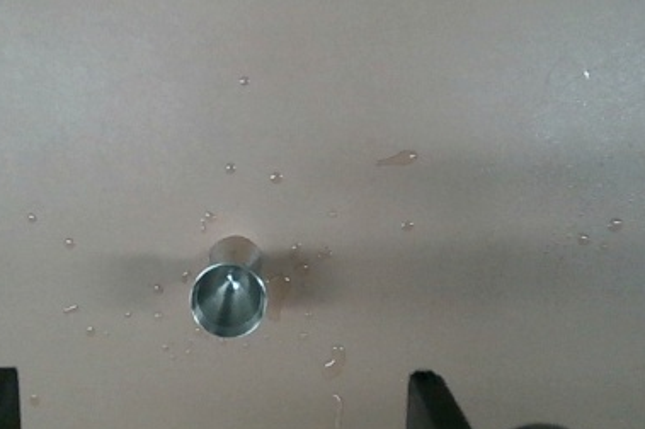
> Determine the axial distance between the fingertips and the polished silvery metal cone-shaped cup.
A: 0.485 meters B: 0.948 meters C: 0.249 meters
C
